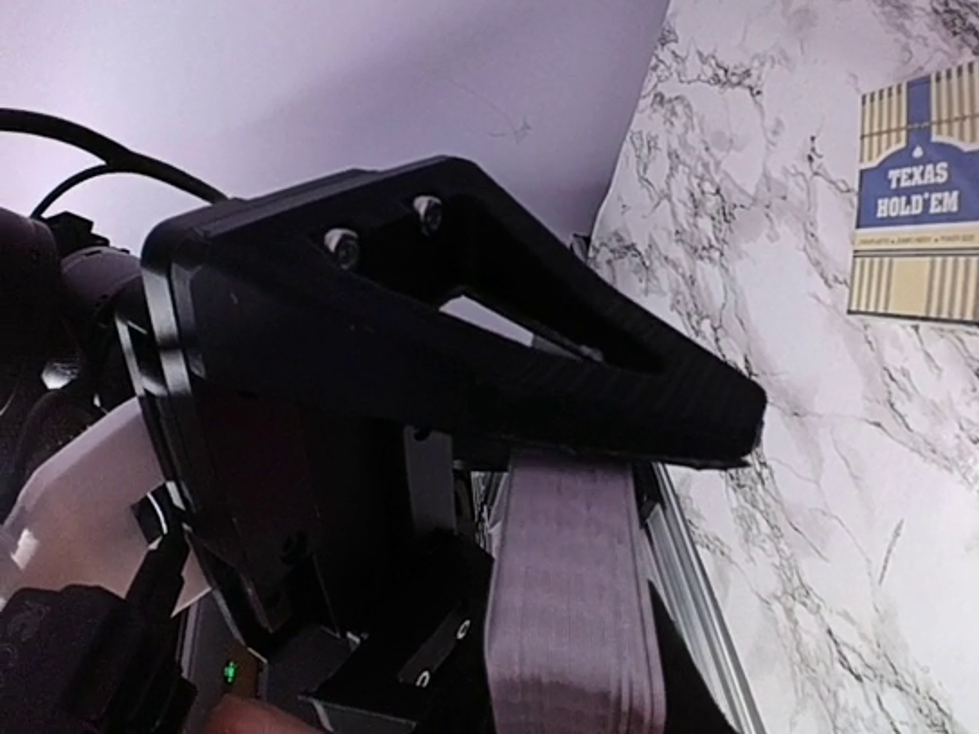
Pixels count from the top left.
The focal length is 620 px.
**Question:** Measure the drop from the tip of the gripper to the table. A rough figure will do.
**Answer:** Approximately 16 centimetres

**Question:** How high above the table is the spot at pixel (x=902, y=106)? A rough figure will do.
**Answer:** Approximately 2 centimetres

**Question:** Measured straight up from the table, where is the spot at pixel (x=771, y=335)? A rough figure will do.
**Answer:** Approximately 0 centimetres

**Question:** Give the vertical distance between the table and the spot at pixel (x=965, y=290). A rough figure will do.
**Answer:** Approximately 2 centimetres

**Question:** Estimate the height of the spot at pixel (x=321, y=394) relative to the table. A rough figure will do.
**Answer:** Approximately 20 centimetres

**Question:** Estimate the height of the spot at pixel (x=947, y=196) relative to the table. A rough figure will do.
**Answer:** Approximately 2 centimetres

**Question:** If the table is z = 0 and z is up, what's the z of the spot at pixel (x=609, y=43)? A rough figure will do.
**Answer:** Approximately 3 centimetres

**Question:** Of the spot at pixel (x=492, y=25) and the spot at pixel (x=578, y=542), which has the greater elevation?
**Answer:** The spot at pixel (x=578, y=542)

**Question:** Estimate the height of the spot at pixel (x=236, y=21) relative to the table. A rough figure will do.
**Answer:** Approximately 36 centimetres

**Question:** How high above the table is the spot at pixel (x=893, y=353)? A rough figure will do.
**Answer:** Approximately 0 centimetres

